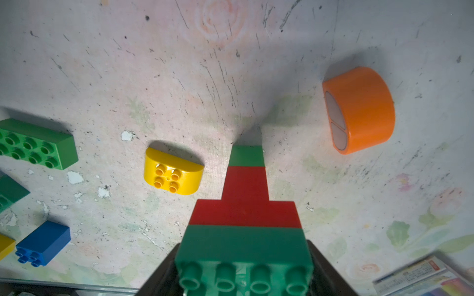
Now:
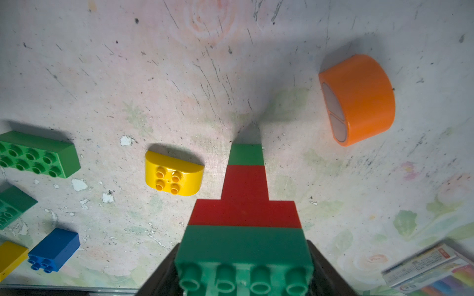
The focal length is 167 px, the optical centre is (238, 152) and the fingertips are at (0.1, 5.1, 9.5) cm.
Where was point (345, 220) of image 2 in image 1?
[339, 228]
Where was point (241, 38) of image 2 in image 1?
[249, 43]
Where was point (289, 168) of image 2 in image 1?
[288, 173]
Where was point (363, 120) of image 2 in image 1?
[363, 130]
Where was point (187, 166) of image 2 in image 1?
[187, 165]
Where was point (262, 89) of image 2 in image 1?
[267, 93]
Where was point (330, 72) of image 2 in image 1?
[334, 82]
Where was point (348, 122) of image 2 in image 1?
[349, 131]
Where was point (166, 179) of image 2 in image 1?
[165, 176]
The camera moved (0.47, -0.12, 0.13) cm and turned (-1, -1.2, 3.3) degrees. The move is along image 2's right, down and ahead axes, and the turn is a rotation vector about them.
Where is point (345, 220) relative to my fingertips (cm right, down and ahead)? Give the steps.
Match in image 1: (339, 228)
Lens distortion: small
Without the rotation = (339, 228) rotated by (1, 1.2, -3.3) degrees = (347, 219)
Shift in x = 347 - 345 = 2 px, too small to triangulate
Depth by eye: about 22.3 cm
Right of the camera: about 14.1 cm
Down from the camera: about 8.4 cm
From the fingertips = (right, down, depth) - fingertips = (14.1, 8.4, 22.3) - (0.1, 5.1, 9.5) = (14.0, 3.3, 12.8) cm
Would closing now pinch that exact spot? no
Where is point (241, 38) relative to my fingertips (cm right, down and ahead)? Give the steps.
Match in image 1: (249, 43)
Lens distortion: small
Without the rotation = (249, 43) rotated by (1, 1.2, -3.3) degrees = (246, 38)
Shift in x = 246 - 241 = 5 px, too small to triangulate
Depth by eye: about 13.4 cm
Right of the camera: about 0.2 cm
Down from the camera: about -8.6 cm
From the fingertips = (right, down, depth) - fingertips = (0.2, -8.6, 13.4) - (0.1, 5.1, 9.5) = (0.1, -13.7, 3.9) cm
Would closing now pinch that exact spot? no
